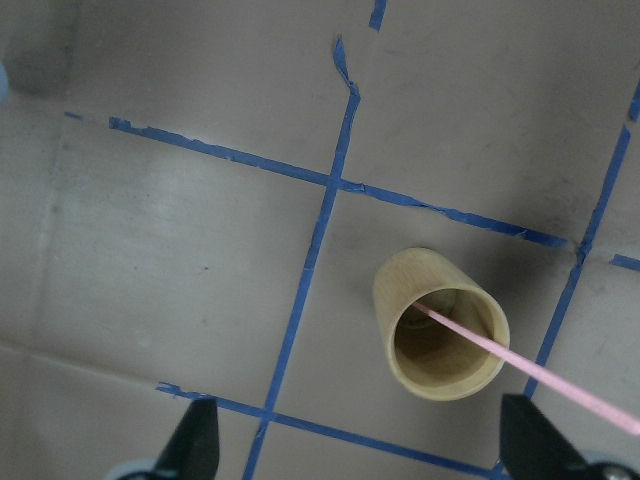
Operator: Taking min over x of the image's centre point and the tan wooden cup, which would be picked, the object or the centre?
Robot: the centre
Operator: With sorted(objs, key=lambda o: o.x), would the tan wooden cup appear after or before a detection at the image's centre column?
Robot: after
